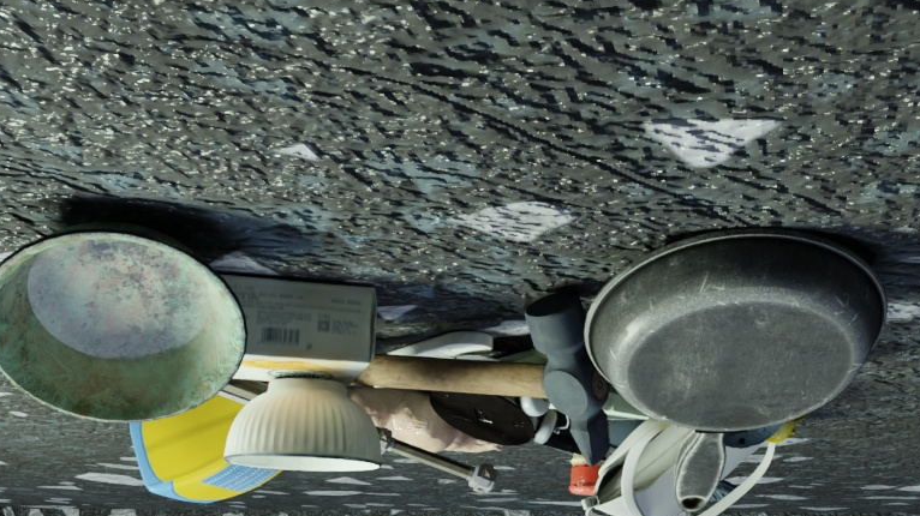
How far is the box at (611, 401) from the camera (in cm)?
104.2
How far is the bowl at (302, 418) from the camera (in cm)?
83.2
